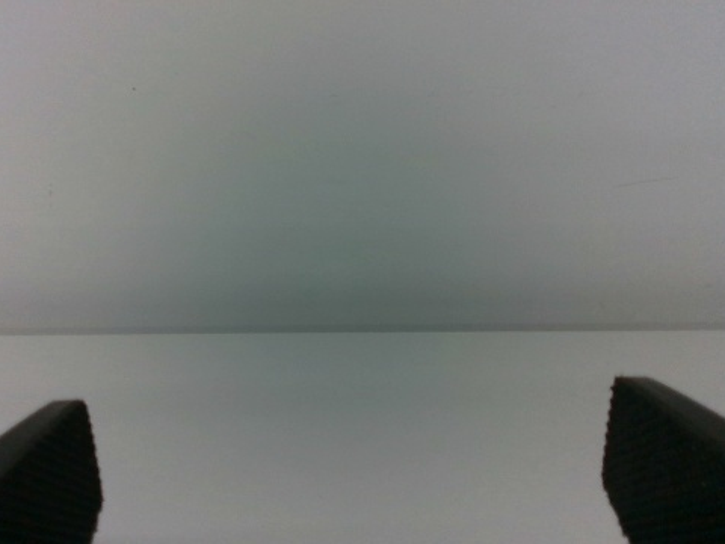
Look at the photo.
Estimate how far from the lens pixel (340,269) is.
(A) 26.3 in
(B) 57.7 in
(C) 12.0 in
(A) 26.3 in
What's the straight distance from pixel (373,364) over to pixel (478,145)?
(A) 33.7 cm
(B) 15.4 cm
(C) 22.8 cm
(C) 22.8 cm
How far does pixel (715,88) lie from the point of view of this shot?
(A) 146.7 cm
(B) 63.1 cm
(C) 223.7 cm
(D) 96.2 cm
(B) 63.1 cm
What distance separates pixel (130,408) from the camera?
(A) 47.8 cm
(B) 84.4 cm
(A) 47.8 cm
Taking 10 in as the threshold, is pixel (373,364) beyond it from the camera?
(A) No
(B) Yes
(B) Yes
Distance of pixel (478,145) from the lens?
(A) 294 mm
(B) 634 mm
(B) 634 mm
